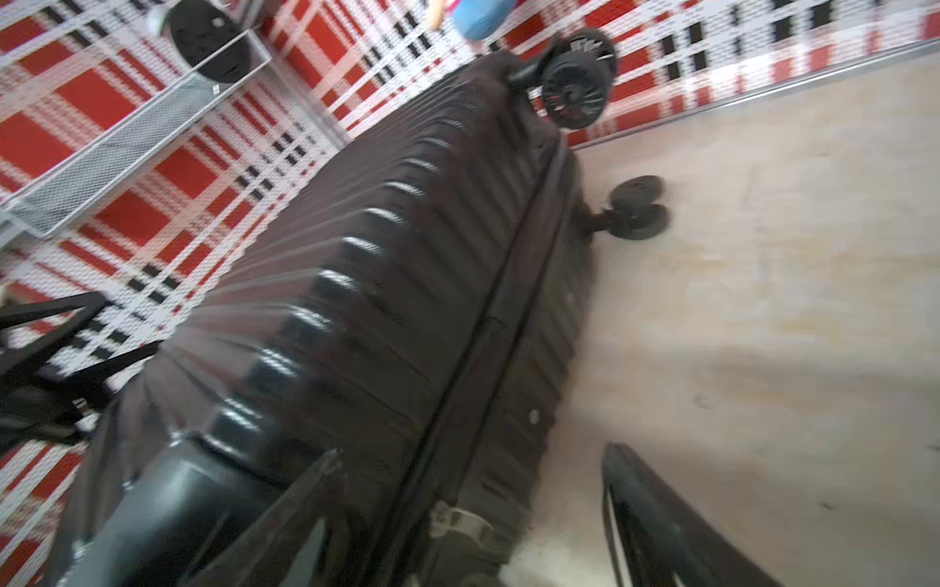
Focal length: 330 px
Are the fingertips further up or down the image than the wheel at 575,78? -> Down
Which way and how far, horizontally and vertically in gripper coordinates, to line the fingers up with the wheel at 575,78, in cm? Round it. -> Right 8 centimeters and up 11 centimeters
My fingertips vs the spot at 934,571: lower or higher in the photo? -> Higher
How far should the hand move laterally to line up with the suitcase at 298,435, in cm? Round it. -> Left 6 centimeters
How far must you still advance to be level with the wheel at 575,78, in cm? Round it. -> Around 23 centimeters
